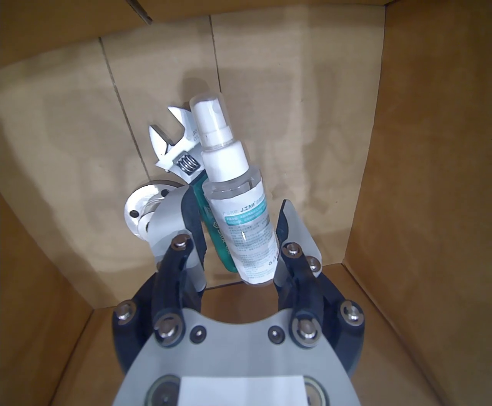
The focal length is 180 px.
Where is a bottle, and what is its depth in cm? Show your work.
Pixel: (233, 189)
Endpoints: (205, 195), (261, 181)
Apparent size = sqrt((261 - 205)^2 + (195 - 181)^2) = 58 px
Real size: about 3.4 cm
Distance from the camera = focal length * real size / apparent size = 180 * 3.4 / 58 = 10.6 cm
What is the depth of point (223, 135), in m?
0.10
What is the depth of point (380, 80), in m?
0.13
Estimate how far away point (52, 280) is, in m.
0.15
